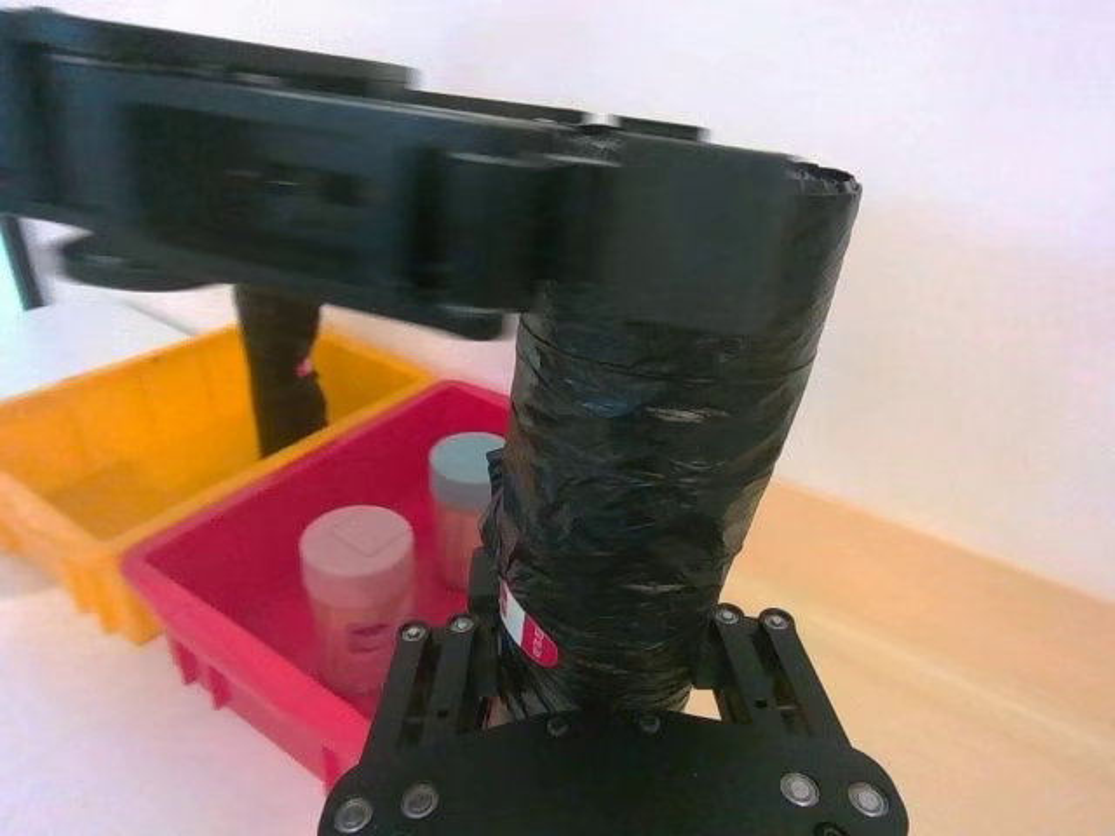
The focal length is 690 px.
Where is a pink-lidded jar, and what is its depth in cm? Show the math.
Location: (358, 547)
Opposite edges: (312, 607), (410, 607)
Apparent size = 410 - 312 = 98 px
Real size ≈ 4.3 cm
Depth = focal length * real size / apparent size = 690 * 4.3 / 98 = 30.3 cm
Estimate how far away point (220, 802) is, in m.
0.288
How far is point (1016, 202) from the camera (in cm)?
29.9
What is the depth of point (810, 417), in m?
0.384
